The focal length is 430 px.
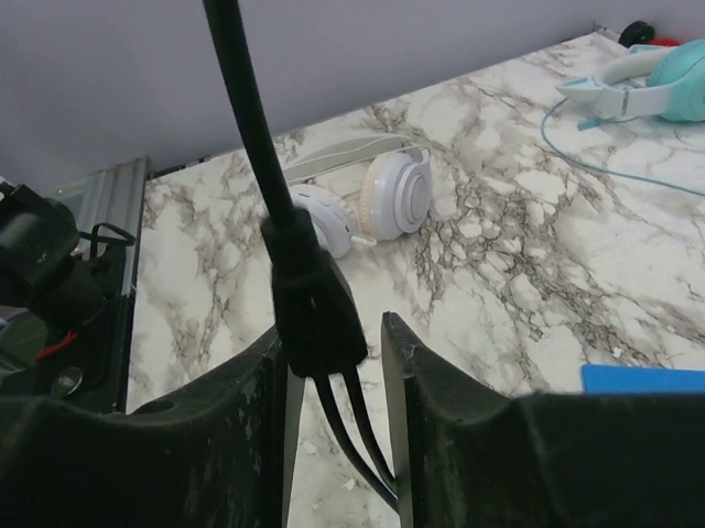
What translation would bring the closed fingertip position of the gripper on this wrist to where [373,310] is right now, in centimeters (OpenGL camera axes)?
(2.2, -2.0, -24.8)

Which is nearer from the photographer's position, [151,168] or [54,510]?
[54,510]

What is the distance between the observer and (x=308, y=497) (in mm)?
304

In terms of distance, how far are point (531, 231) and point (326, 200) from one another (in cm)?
20.1

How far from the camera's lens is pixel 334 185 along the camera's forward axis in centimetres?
52.7

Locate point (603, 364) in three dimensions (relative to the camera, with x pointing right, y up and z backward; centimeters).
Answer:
(18.7, -7.4, -32.3)

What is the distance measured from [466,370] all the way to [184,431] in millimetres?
316

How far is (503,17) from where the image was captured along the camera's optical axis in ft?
2.12

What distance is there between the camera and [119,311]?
45.4cm

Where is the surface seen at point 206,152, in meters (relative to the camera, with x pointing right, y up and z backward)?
(-0.236, 0.182, -0.679)

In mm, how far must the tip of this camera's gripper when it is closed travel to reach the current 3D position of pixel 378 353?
226

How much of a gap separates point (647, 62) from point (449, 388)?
64.0 centimetres

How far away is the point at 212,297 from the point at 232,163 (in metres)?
0.24

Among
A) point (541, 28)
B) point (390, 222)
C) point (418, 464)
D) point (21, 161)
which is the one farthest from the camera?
point (541, 28)

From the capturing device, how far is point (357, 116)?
0.62m

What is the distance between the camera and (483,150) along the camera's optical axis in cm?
51.5

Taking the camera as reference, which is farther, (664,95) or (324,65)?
(324,65)

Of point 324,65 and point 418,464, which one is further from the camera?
point 324,65

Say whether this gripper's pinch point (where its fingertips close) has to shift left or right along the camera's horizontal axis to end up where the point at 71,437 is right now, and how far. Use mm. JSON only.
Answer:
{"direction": "left", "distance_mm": 19}

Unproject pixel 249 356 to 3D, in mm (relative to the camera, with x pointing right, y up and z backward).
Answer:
(-25, -21, -102)

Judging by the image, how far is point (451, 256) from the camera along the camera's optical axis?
0.42m

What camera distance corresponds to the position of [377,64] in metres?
0.65

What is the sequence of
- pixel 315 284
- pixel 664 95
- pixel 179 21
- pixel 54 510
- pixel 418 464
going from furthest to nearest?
pixel 179 21 → pixel 664 95 → pixel 315 284 → pixel 418 464 → pixel 54 510

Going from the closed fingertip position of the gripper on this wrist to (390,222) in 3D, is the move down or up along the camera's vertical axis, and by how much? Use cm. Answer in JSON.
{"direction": "up", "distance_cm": 6.1}

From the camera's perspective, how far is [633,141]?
0.47 m

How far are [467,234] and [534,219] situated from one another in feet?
0.22

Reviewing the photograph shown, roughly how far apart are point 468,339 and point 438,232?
12.7 cm
